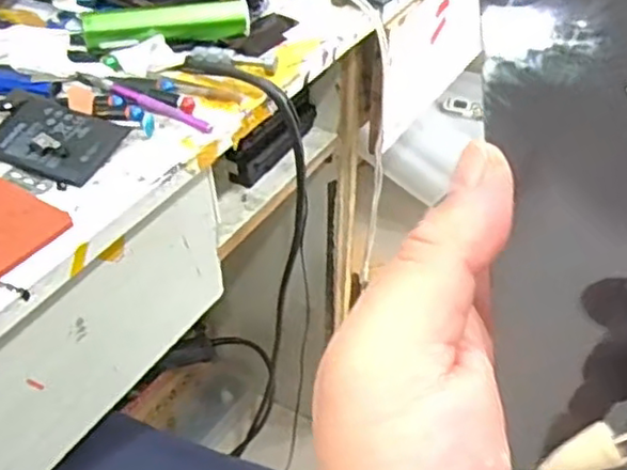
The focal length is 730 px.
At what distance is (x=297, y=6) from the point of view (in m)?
0.737

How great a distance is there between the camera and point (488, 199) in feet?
0.573

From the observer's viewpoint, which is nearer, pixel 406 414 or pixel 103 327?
pixel 406 414

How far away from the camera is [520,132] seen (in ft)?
0.639

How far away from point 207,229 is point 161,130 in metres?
0.099

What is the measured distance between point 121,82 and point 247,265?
0.658 m

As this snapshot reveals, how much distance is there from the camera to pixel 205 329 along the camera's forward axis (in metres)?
1.208

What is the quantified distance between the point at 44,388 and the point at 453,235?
1.383 feet

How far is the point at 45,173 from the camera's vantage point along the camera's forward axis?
0.519 metres

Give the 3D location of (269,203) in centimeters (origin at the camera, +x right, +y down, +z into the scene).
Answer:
(-4.5, -3.3, 75.2)

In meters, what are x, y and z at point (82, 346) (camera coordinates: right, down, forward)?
(-0.170, 0.082, 0.531)

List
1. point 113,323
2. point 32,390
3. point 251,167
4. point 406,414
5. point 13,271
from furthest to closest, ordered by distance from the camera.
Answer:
point 251,167
point 113,323
point 32,390
point 13,271
point 406,414

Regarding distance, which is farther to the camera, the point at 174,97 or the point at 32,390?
the point at 174,97

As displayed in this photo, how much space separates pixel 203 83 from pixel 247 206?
16.0 centimetres

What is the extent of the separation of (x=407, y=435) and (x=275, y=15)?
647 mm

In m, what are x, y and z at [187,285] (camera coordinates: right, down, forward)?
(-0.110, 0.044, 0.631)

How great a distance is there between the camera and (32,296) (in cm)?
44.5

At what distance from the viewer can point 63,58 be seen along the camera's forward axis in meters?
0.635

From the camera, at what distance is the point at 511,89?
0.633ft

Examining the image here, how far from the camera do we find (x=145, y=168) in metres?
0.533

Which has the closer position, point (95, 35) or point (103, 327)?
point (103, 327)

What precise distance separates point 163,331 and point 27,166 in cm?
18.6

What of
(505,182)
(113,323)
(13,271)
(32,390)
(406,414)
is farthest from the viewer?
(113,323)
